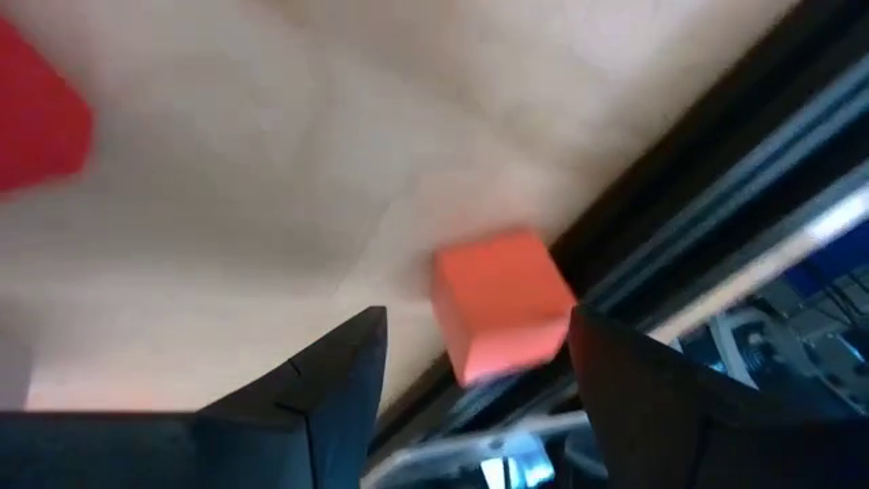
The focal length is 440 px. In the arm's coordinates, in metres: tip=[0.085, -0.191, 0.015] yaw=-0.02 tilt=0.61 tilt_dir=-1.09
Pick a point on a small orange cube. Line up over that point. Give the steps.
Small orange cube: pixel (500, 302)
Where the gripper would land: (468, 300)
Error right in the picture ≈ 0.008 m
Error up in the picture ≈ -0.004 m
Picture right, in the arm's axes = (cos(yaw), sin(yaw)) = (cos(-0.02), sin(-0.02)) = (1.000, -0.020)
Picture up, in the arm's axes = (-sin(yaw), cos(yaw)) = (0.020, 1.000)
Move = error right * picture right + error up * picture up = 0.008 * (1.000, -0.020) + (-0.004) * (0.020, 1.000) = (0.008, -0.004) m
Goal = tip + move = (0.085, -0.191) + (0.008, -0.004) = (0.093, -0.195) m
Length of the move = sqrt(0.008^2 + (-0.004)^2) = 0.009 m
Lined up already (within 0.02 m)? 0.009 < 0.02, so yes
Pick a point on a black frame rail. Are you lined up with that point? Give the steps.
Black frame rail: pixel (706, 177)
Where the gripper would land: (468, 300)
Error right in the picture ≈ 0.062 m
Error up in the picture ≈ 0.023 m
Picture right, in the arm's axes = (cos(yaw), sin(yaw)) = (cos(-0.02), sin(-0.02)) = (1.000, -0.020)
Picture up, in the arm's axes = (-sin(yaw), cos(yaw)) = (0.020, 1.000)
Move = error right * picture right + error up * picture up = 0.062 * (1.000, -0.020) + 0.023 * (0.020, 1.000) = (0.062, 0.022) m
Goal = tip + move = (0.085, -0.191) + (0.062, 0.022) = (0.147, -0.169) m
Length of the move = sqrt(0.062^2 + 0.022^2) = 0.066 m
Lined up (within 0.02 m)? 0.066 >= 0.02, so no
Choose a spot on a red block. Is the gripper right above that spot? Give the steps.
Red block: pixel (38, 116)
Where the gripper would land: (468, 300)
Error right in the picture ≈ -0.061 m
Error up in the picture ≈ 0.063 m
Picture right, in the arm's axes = (cos(yaw), sin(yaw)) = (cos(-0.02), sin(-0.02)) = (1.000, -0.020)
Picture up, in the arm's axes = (-sin(yaw), cos(yaw)) = (0.020, 1.000)
Move = error right * picture right + error up * picture up = -0.061 * (1.000, -0.020) + 0.063 * (0.020, 1.000) = (-0.060, 0.064) m
Goal = tip + move = (0.085, -0.191) + (-0.060, 0.064) = (0.025, -0.127) m
Length of the move = sqrt((-0.060)^2 + 0.064^2) = 0.088 m
Lined up (within 0.02 m)? 0.088 >= 0.02, so no
